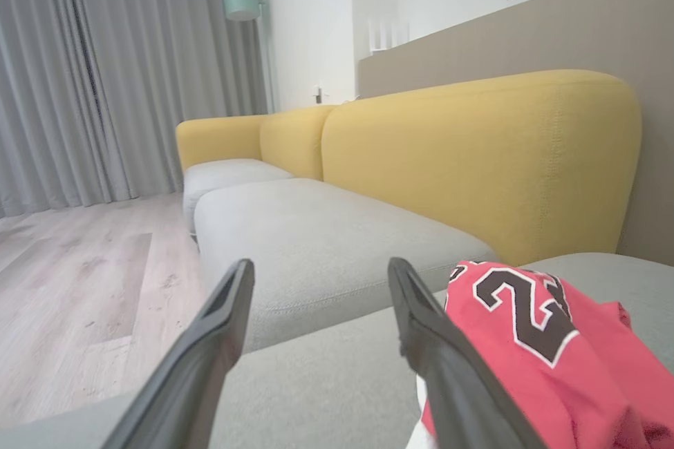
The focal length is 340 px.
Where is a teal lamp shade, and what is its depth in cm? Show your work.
Location: (242, 1)
Edge pixels: (223, 3), (260, 0)
Size in the image = √((260 − 223)² + (3 − 0)²) = 37 px
Physical size ≈ 28.9 cm
Distance from the camera = focal length × physical size ÷ size in the image = 340 × 28.9 ÷ 37 = 265.6 cm
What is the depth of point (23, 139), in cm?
275.8
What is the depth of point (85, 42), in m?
2.73
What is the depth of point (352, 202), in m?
1.00
